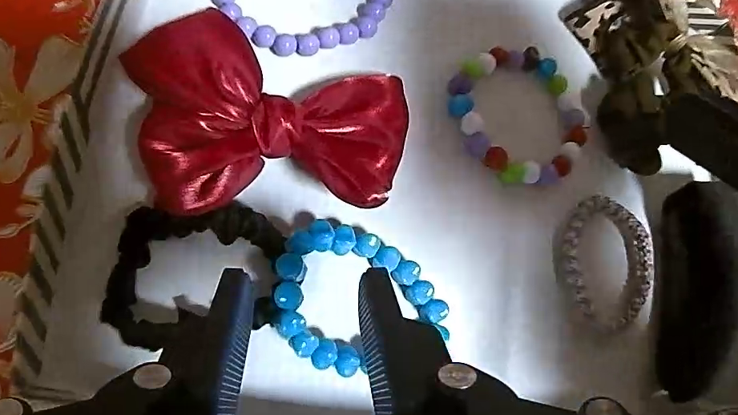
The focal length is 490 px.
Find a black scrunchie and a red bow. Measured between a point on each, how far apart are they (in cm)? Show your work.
Black scrunchie: pixel (148, 224), depth ≈ 16.7 cm
Red bow: pixel (211, 126), depth ≈ 16.8 cm
Difference across the image ≈ 4.1 cm
Depth difference = 16.8 - 16.7 = 0.1 cm
Distance = √(difference across the image² + depth difference²) = √(4.1² + 0.1²) = 4.1 cm
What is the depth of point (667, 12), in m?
0.198
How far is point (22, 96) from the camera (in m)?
0.185
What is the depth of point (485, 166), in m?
0.199
